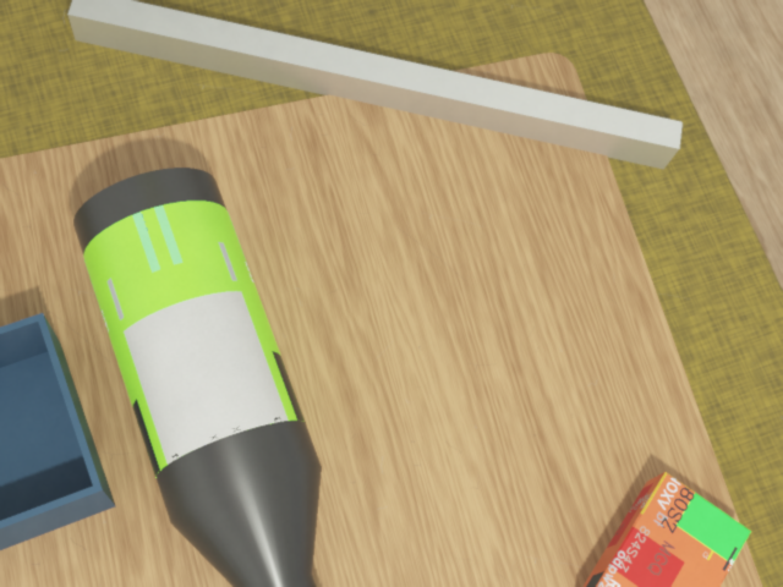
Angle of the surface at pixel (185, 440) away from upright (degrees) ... 59
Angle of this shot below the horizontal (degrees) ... 70
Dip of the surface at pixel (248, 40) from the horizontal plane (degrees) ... 0
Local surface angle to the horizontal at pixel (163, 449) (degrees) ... 53
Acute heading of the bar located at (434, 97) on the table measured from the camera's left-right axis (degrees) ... 11
